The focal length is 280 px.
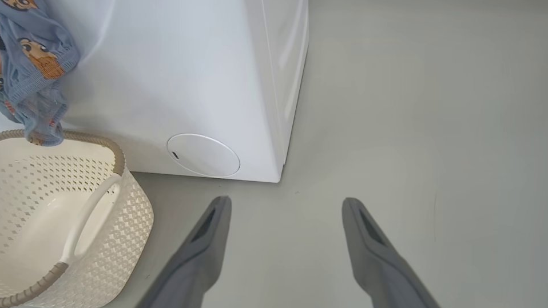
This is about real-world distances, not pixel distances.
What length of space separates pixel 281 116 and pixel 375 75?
0.311 meters

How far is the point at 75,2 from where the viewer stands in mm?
259

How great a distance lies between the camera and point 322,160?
0.467 meters

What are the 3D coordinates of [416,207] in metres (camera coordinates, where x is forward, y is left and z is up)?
(0.395, -0.204, -0.077)

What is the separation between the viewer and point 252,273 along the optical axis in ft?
1.212

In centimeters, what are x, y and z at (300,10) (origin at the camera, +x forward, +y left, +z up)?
(48.7, -4.7, 25.0)

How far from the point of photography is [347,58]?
0.632 metres

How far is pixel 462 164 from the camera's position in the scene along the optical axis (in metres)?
0.428

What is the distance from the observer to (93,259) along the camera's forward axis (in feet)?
1.014

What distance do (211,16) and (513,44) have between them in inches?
27.45

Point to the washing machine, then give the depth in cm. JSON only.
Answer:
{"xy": [169, 39], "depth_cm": 25.7}

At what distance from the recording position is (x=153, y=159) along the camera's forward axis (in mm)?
429

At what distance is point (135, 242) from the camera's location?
0.382 metres

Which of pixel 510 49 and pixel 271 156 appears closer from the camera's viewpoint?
pixel 271 156

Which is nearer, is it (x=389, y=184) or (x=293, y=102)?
(x=389, y=184)

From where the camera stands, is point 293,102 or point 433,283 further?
point 293,102

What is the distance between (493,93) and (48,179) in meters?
0.816

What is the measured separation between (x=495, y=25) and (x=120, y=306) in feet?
3.086
